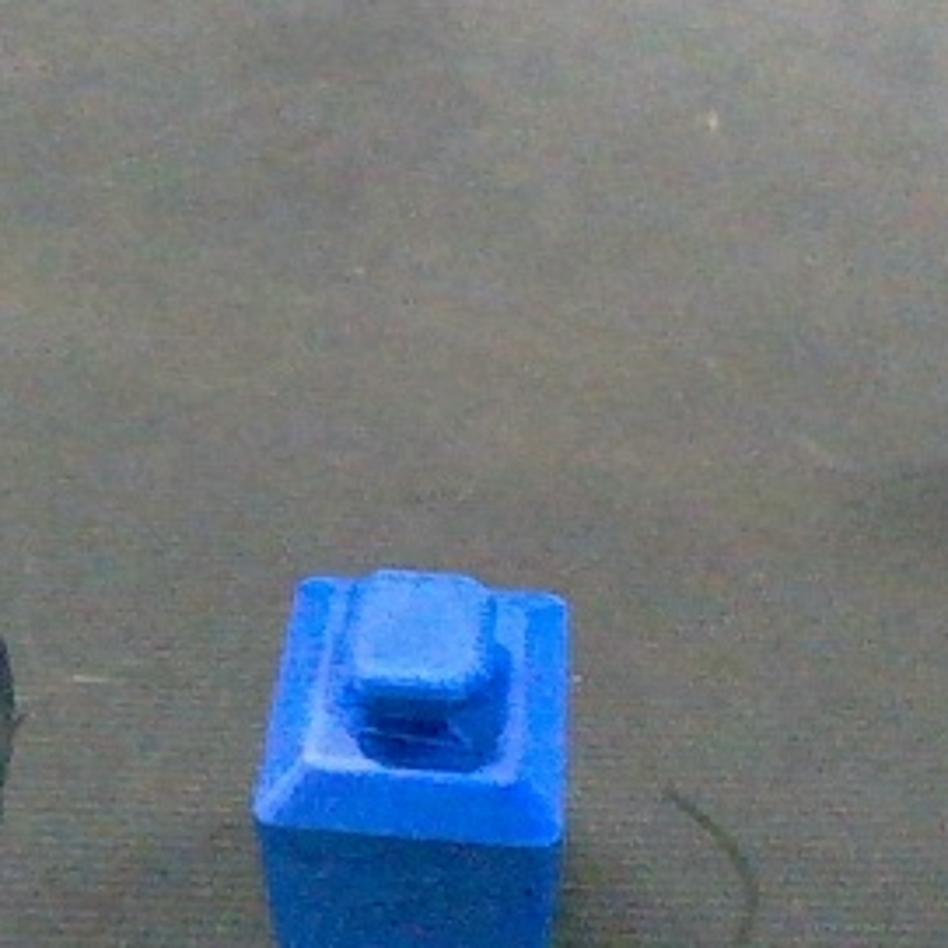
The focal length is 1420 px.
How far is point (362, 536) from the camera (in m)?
0.338
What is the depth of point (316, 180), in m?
0.451
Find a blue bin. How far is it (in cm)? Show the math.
Location: (414, 760)
Edge pixels: (260, 786), (560, 806)
Size in pixels = √((560 − 260)² + (806 − 786)²) = 301 px
Actual size ≈ 4.5 cm
Distance = focal length × actual size ÷ size in pixels = 1420 × 4.5 ÷ 301 = 21.2 cm
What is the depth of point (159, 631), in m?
0.317
